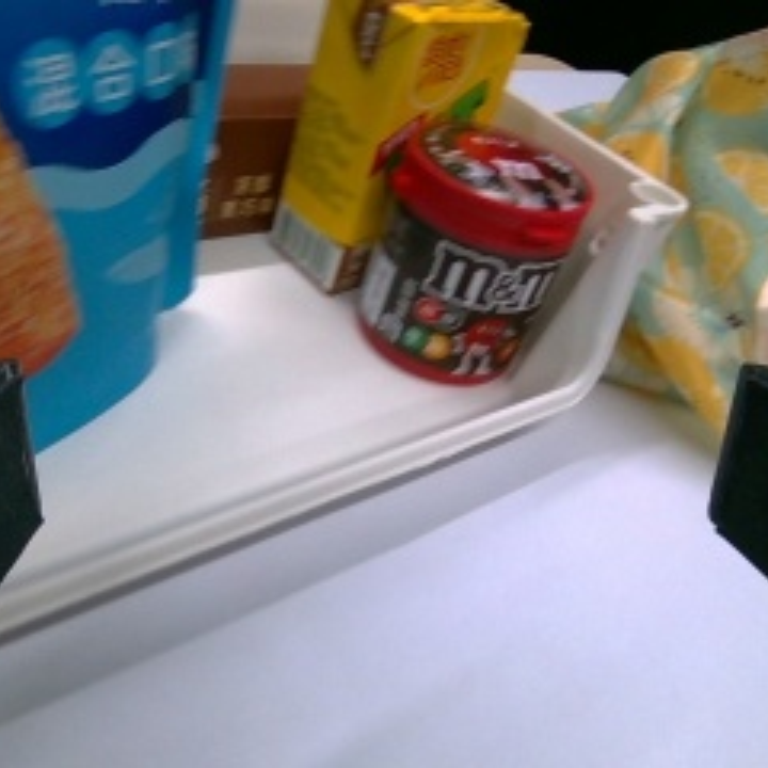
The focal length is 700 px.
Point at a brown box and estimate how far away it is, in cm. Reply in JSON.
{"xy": [267, 88], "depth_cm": 28.5}
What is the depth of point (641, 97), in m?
0.29
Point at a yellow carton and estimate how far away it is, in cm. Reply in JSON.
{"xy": [411, 65], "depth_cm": 22.3}
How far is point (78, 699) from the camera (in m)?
0.15
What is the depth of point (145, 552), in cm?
15.6
